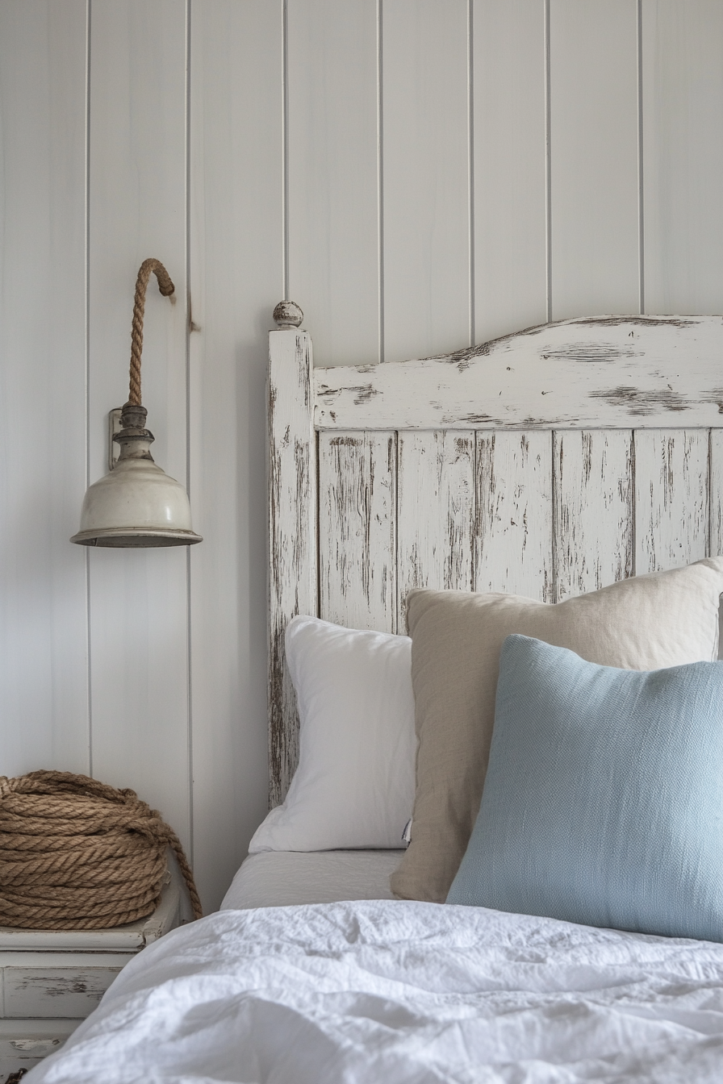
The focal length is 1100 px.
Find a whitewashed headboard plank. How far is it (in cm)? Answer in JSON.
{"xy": [287, 532], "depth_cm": 197.8}
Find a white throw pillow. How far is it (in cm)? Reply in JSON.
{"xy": [346, 740], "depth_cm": 177.1}
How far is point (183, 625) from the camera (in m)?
2.03
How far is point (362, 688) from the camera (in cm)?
179.4
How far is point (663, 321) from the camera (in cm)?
197.7
